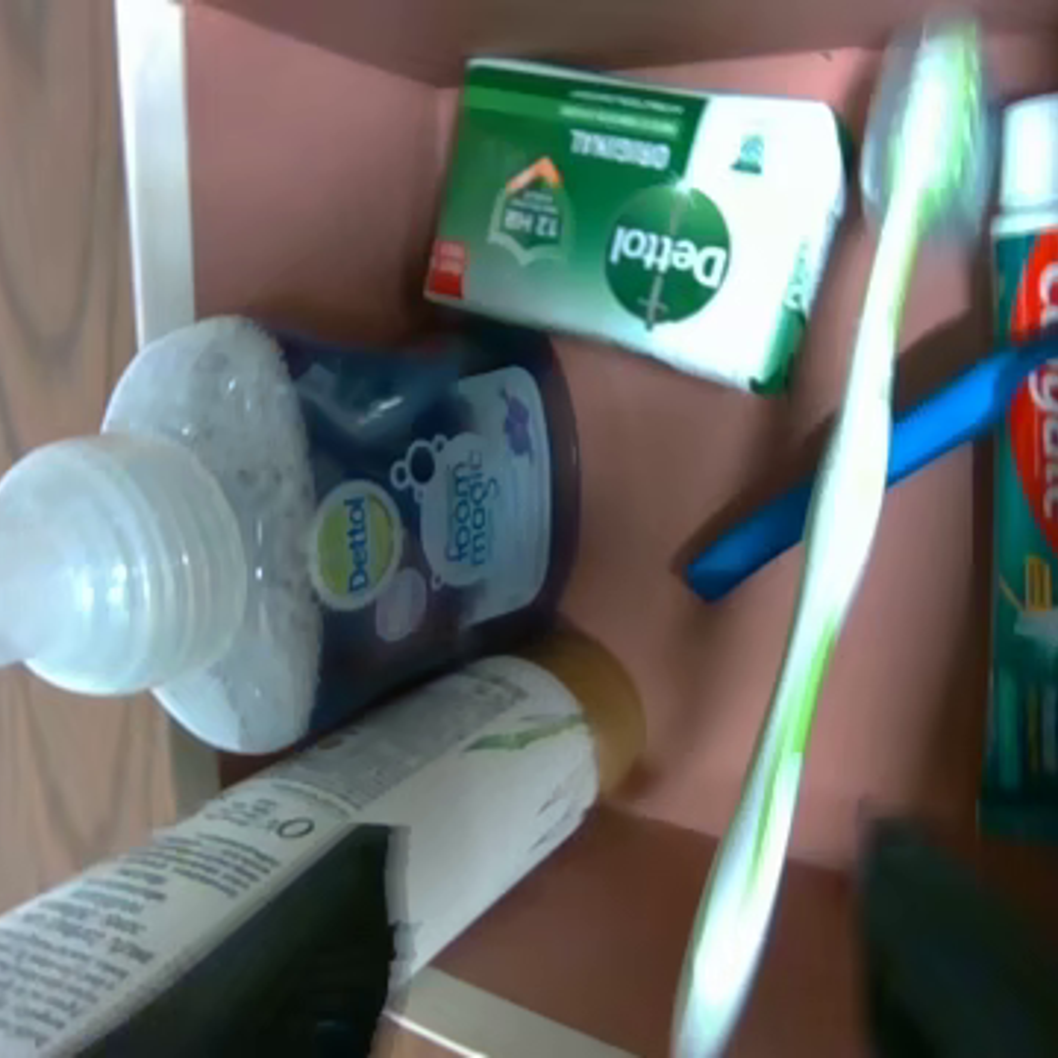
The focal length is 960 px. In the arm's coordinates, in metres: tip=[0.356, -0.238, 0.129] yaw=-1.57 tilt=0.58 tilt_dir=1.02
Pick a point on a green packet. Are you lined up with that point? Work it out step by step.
Green packet: pixel (642, 195)
Spot straight below the gripper: (898, 600)
Offset right in the picture ≈ -0.048 m
Offset up in the picture ≈ 0.084 m
Picture right, in the arm's axes = (cos(yaw), sin(yaw)) = (cos(-1.57), sin(-1.57)) = (0.001, -1.000)
Picture up, in the arm's axes = (-sin(yaw), cos(yaw)) = (1.000, 0.001)
Move = offset right × picture right + offset up × picture up = -0.048 × (0.001, -1.000) + 0.084 × (1.000, 0.001) = (0.084, 0.048) m
New position = tip + move = (0.356, -0.238) + (0.084, 0.048) = (0.440, -0.190) m
Distance to move = √(0.084² + 0.048²) = 0.097 m
Lined up (within 0.02 m)? 0.097 ≥ 0.02, so no
